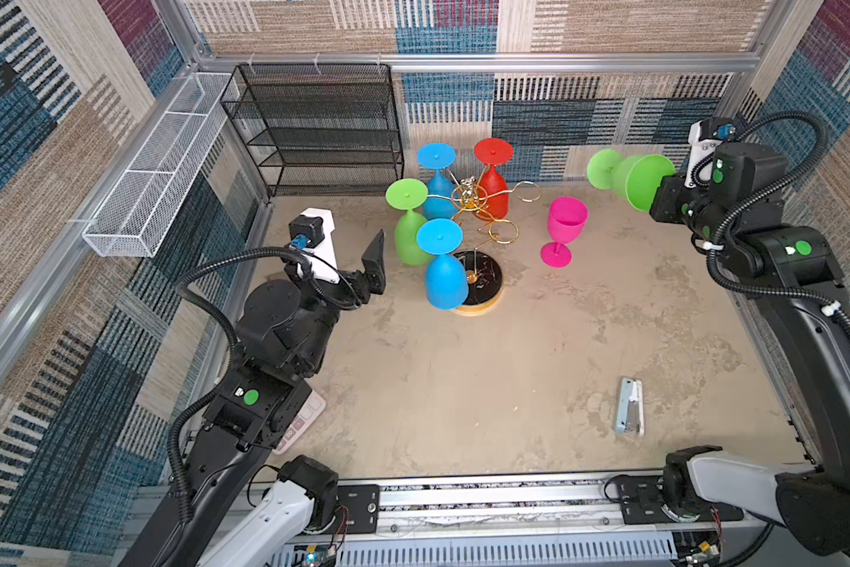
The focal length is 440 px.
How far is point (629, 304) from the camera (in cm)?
99.7
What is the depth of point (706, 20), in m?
0.919
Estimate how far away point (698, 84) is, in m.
1.038
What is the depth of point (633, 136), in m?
1.159
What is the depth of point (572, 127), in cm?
114.0
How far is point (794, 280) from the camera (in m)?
0.430
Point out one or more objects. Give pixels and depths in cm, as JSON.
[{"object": "black wire shelf", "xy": [346, 119], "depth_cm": 110.1}, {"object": "silver stapler", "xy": [630, 393], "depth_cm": 84.9}, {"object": "gold wine glass rack", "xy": [485, 276], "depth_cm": 101.9}]
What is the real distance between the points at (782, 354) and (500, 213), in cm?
65.7
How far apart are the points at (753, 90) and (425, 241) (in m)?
0.833
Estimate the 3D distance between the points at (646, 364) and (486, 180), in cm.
49.7
